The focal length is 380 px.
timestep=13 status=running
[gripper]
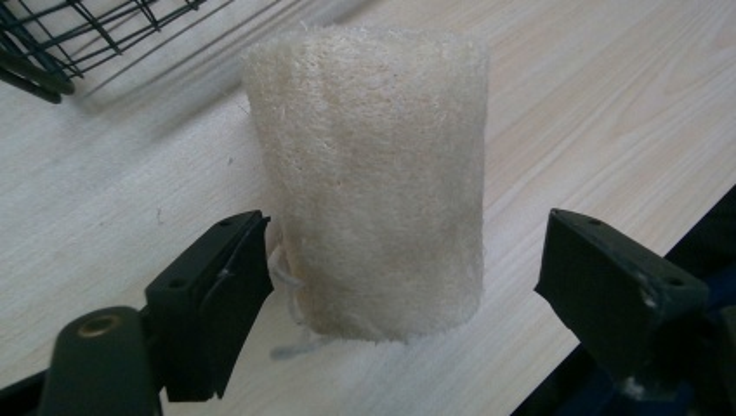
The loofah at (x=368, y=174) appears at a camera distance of 8.2 cm.
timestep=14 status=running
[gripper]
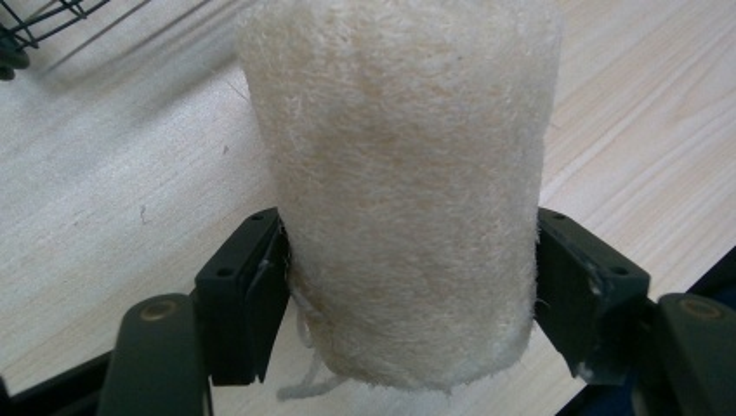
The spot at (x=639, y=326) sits 6.7 cm from the camera.
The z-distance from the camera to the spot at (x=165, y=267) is 11.0 cm.
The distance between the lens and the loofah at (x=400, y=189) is 5.3 cm.
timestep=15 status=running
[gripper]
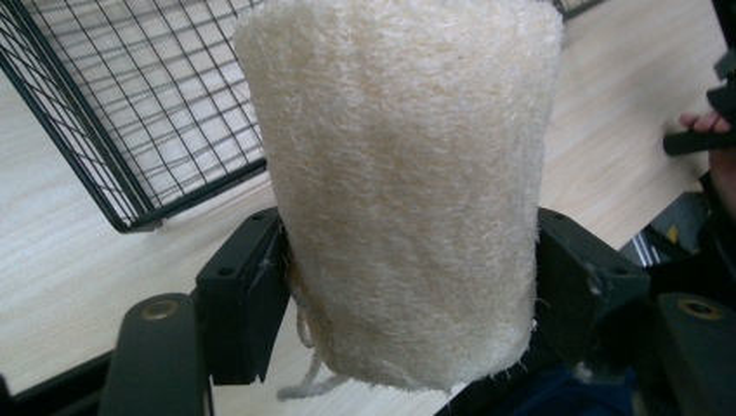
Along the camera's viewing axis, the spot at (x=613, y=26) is 35.9 cm out.
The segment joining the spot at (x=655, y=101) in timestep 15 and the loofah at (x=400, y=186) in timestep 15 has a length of 44.9 cm.
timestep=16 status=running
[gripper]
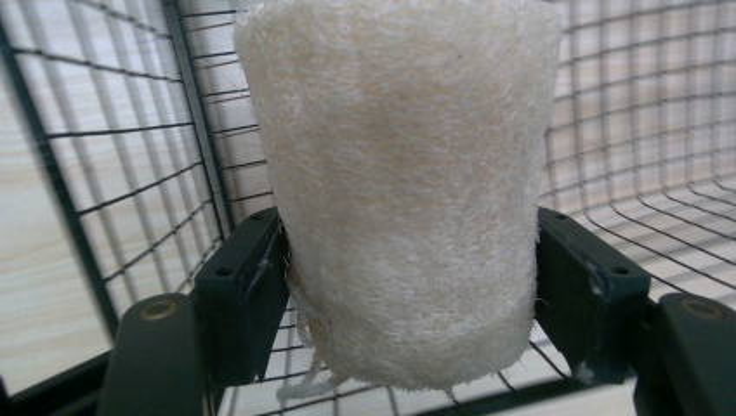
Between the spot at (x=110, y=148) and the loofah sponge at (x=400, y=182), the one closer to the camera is the loofah sponge at (x=400, y=182).
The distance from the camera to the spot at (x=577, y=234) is 7.8 cm.
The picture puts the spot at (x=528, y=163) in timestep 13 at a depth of 16.8 cm.
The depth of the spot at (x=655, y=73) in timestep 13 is 18.8 cm.
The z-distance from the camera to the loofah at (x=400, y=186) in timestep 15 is 5.2 cm.
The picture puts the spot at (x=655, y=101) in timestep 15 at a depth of 38.0 cm.
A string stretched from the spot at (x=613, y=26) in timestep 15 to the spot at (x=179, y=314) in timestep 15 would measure 44.3 cm.
